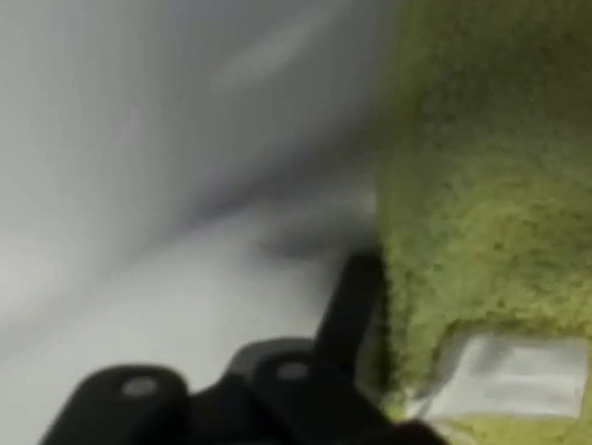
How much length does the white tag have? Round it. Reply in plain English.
About 0.03 m, I think.

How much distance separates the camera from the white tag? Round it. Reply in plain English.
The camera is 0.15 m from the white tag.

